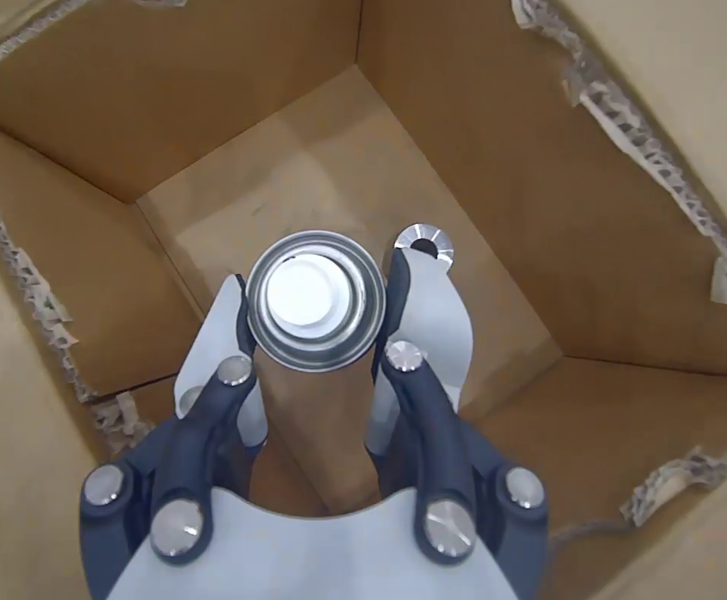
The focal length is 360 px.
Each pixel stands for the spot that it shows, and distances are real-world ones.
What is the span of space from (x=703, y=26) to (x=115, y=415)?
0.275 m

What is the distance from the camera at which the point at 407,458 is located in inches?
3.08

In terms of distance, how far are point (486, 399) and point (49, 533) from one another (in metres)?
0.257

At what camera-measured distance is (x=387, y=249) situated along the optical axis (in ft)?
0.925

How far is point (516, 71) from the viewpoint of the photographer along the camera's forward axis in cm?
16.4

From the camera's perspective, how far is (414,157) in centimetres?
28.8

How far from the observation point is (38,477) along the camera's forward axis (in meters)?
0.109

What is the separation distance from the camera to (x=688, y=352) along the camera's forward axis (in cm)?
18.1

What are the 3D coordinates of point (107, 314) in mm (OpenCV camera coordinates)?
(-116, 9, 157)

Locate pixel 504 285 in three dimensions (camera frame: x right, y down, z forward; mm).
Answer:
(106, -8, 290)

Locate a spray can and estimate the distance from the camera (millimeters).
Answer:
(318, 317), 91 millimeters

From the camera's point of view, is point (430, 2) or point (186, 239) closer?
point (430, 2)

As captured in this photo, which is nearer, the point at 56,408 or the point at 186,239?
the point at 56,408

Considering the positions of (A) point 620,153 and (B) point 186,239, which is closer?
(A) point 620,153

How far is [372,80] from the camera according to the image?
0.282 metres

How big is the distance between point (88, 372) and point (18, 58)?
135mm

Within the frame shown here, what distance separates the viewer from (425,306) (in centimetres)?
9.6

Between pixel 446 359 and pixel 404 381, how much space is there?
1.5cm
